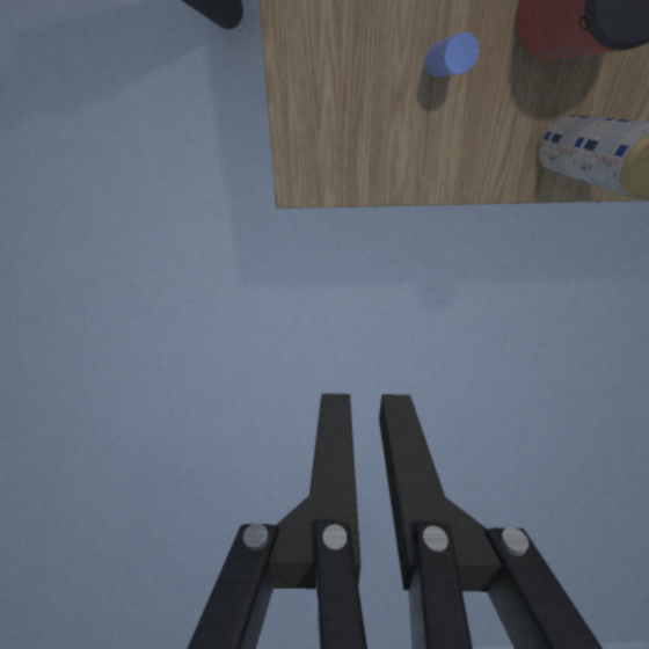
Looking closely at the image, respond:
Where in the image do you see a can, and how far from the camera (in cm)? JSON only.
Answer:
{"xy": [599, 152], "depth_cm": 31.0}

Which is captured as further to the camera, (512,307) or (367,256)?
(512,307)

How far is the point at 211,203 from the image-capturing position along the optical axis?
1.273 metres

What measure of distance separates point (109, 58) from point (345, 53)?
106.1cm

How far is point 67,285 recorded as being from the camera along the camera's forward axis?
1.419m

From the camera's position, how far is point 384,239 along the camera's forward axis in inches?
53.21

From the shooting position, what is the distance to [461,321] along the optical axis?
1.541 m

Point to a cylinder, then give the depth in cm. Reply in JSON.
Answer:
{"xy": [452, 55], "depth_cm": 30.3}

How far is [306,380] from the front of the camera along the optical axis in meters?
1.686

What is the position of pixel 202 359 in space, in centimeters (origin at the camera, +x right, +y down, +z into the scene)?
(-52.0, 15.0, 161.3)

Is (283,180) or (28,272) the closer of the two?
(283,180)

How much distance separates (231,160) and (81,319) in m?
0.879

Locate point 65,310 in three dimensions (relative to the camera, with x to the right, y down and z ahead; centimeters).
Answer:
(-100.6, -5.6, 147.3)

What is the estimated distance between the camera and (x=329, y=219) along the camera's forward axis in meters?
1.310

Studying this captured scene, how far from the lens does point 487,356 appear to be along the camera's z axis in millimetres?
1637

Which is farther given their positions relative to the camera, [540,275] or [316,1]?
[540,275]

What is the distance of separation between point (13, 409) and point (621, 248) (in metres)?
2.626

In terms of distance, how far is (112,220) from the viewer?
1296 mm

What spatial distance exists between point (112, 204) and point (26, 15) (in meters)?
0.501
